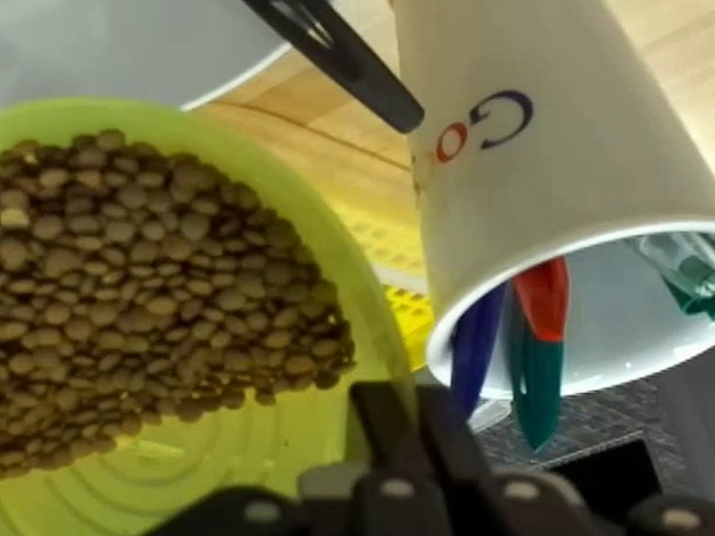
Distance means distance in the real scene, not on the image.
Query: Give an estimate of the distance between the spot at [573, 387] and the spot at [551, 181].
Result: approximately 8.2 cm
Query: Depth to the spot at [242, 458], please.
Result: approximately 19.4 cm
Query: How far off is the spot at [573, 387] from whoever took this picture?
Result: approximately 30.6 cm
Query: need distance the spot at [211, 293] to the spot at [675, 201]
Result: approximately 11.9 cm
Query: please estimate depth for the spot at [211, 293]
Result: approximately 18.8 cm
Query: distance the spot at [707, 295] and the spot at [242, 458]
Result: approximately 11.9 cm
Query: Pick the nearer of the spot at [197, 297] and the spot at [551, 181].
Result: the spot at [197, 297]
